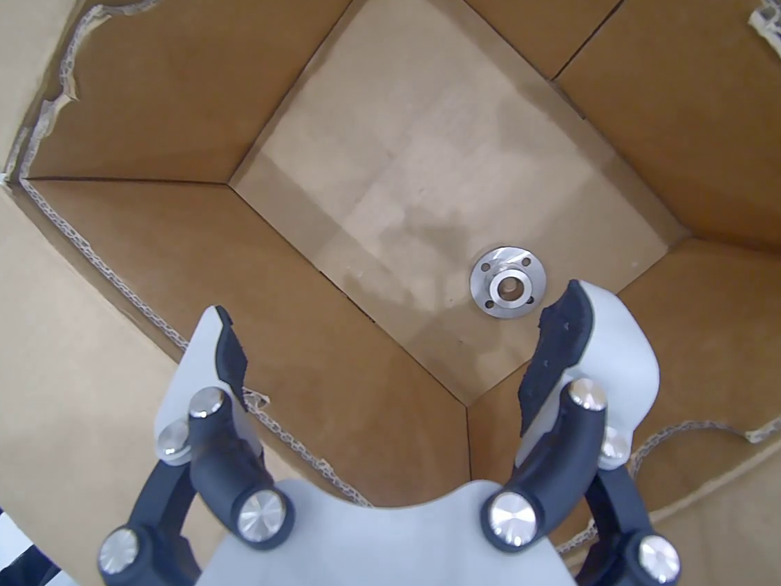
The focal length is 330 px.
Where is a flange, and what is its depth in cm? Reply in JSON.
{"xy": [509, 280], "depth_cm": 25.4}
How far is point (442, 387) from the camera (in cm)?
28.9
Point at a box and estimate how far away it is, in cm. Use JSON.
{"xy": [299, 135], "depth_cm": 25.6}
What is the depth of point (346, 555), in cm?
5.3
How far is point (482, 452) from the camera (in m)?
0.234
